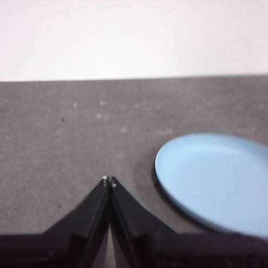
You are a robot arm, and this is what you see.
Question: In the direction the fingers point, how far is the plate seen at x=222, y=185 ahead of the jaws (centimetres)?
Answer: Approx. 18.2 cm.

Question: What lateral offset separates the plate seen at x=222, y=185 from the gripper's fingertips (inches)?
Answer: 6.0 in to the right to line up with the plate seen at x=222, y=185.

